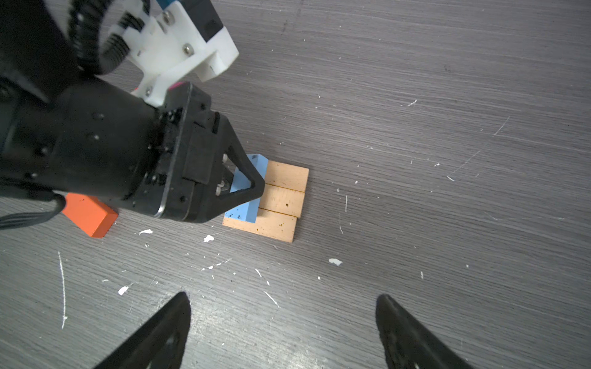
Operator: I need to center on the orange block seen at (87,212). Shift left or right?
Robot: left
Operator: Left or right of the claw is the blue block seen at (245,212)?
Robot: left
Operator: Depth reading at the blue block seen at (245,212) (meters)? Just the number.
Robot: 0.189
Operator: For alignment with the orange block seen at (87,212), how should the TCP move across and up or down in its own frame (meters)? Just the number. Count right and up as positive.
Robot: -0.218, -0.042
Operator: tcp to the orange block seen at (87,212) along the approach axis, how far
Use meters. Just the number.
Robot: 0.135
